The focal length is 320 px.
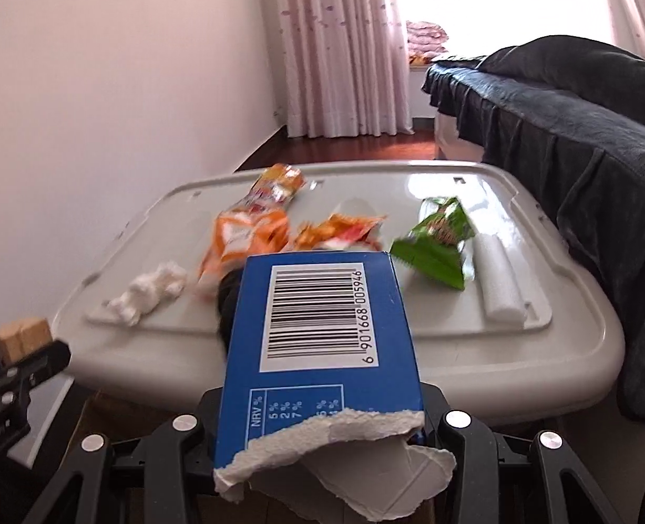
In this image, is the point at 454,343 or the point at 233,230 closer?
the point at 454,343

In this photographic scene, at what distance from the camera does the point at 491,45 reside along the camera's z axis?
1648 mm

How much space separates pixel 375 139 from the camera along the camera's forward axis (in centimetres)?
193.5

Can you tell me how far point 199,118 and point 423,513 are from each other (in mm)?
1319

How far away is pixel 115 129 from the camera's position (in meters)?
0.697

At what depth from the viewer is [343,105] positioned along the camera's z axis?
1873mm

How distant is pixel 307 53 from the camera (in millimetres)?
1698

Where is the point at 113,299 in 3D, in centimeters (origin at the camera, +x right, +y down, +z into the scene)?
(-25.5, 4.2, 33.2)

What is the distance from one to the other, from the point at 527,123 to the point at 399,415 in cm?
52.6

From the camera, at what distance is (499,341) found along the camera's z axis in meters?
0.225

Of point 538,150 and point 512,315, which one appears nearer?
point 512,315

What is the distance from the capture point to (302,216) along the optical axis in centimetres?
43.1

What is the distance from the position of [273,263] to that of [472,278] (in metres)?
0.247

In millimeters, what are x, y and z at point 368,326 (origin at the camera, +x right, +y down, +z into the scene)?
(12, 17, 84)

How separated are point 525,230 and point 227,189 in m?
0.474

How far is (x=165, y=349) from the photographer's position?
0.858ft

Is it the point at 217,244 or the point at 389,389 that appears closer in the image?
the point at 389,389

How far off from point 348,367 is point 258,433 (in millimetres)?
27

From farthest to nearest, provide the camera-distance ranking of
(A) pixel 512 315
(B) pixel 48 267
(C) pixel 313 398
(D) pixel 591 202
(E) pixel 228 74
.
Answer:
1. (E) pixel 228 74
2. (B) pixel 48 267
3. (D) pixel 591 202
4. (A) pixel 512 315
5. (C) pixel 313 398

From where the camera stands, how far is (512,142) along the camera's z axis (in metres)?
0.456

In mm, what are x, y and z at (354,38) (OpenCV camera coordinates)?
(187, -1358, 1604)

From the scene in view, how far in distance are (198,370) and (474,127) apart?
79.9cm

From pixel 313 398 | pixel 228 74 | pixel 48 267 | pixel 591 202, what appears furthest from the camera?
pixel 228 74
